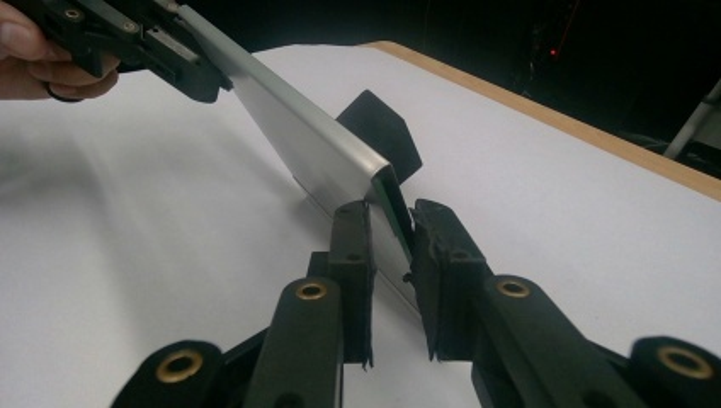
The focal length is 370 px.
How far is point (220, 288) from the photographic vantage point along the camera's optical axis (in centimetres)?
22.6

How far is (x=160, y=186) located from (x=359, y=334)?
0.890 ft

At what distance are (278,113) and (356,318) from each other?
9.2cm

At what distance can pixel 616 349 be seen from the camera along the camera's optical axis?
0.714 feet

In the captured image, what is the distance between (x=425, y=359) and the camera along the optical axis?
0.203 m

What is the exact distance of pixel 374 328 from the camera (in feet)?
0.703

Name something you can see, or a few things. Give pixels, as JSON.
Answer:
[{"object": "bar", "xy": [298, 128]}]

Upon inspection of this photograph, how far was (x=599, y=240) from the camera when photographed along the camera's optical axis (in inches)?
11.38

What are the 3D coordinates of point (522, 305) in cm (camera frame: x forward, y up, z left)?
(6.4, -1.8, -2.8)

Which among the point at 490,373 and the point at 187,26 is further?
the point at 187,26

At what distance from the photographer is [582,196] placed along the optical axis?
13.04 inches

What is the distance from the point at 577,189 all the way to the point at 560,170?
3.0cm

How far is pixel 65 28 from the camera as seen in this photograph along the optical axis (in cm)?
17.5

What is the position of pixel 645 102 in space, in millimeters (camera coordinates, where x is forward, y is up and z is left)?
(1531, 421, -1192)

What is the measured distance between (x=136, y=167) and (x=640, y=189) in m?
0.454

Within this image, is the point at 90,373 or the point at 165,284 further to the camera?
the point at 165,284

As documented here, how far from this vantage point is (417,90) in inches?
18.88

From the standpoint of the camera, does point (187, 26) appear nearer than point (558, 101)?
Yes
